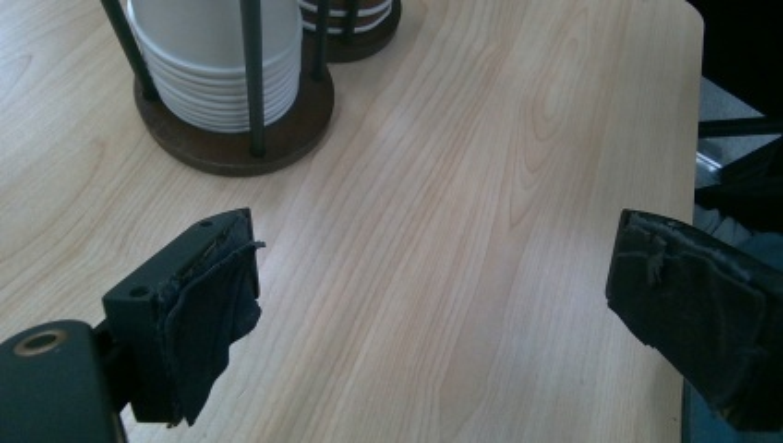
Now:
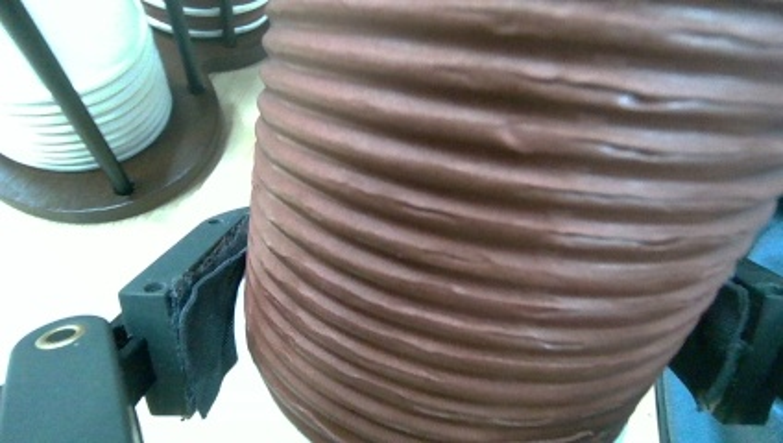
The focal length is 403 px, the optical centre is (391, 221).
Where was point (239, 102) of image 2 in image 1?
[347, 91]
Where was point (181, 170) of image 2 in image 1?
[301, 143]
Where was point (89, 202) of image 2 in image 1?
[230, 159]
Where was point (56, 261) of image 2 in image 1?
[199, 202]
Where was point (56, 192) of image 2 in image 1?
[207, 148]
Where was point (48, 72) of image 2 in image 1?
[253, 57]
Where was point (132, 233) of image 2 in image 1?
[256, 189]
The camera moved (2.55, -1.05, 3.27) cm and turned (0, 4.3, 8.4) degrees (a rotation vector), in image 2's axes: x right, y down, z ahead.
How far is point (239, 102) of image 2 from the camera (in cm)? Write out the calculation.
In image 1: (347, 91)
Lens distortion: small
With the camera's turn undone = (347, 91) rotated by (0, -4.3, -8.4) degrees = (297, 99)
Disparity in x = 297 - 239 = 58 px
Pixels from centre = 297 - 391 = -94 px
Depth = (focal length * move right - pixels from centre * move ahead) / disparity = (403 * 2.55 - (-94) * 3.27) / 58 = (1027.65 - (-307.38)) / 58 = 1335.03 / 58 = 23.0 cm
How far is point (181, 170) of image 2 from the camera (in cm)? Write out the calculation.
In image 1: (301, 143)
Lens distortion: small
With the camera's turn undone = (301, 143) rotated by (0, -4.3, -8.4) degrees = (258, 158)
Disparity in x = 258 - 181 = 77 px
Pixels from centre = 258 - 391 = -133 px
Depth = (focal length * move right - pixels from centre * move ahead) / disparity = (403 * 2.55 - (-133) * 3.27) / 77 = (1027.65 - (-434.91)) / 77 = 1462.56 / 77 = 19.0 cm
